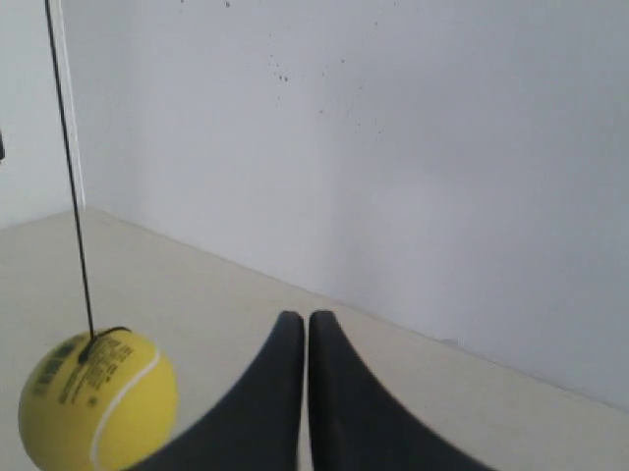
Of the pair the surface at 456,354 and the surface at 572,251, the one farther out is the surface at 456,354.
Depth comparison of the surface at 64,20 and the surface at 499,157: the farther is the surface at 64,20.
Of the surface at 370,411 and the surface at 542,339, the camera is closer to the surface at 370,411.
The camera is separated from the surface at 206,368 by 57.3 centimeters.
From the surface at 64,20 to the surface at 499,157 it is 79.1 centimeters.
